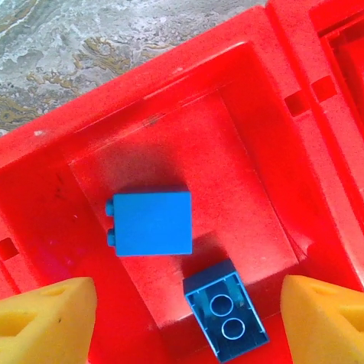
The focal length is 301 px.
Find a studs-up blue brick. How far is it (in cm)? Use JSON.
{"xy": [225, 318], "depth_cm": 17.0}
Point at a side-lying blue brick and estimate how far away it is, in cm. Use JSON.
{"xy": [150, 223], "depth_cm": 14.8}
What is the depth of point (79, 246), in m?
0.14
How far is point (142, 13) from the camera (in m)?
0.17
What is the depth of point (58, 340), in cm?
6.8
